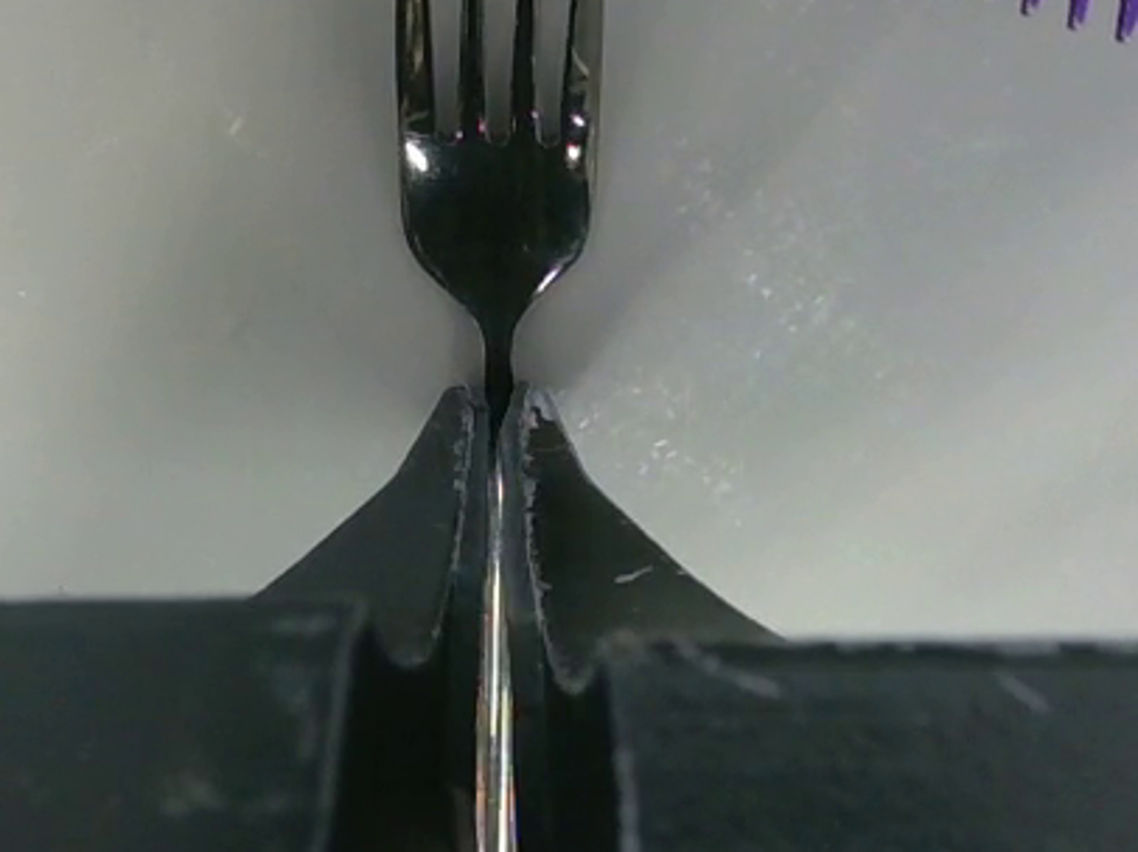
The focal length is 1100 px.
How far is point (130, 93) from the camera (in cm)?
13.0
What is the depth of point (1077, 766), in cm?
3.1
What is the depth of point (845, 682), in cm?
3.2
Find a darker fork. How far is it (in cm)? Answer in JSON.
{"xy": [497, 186], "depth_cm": 12.8}
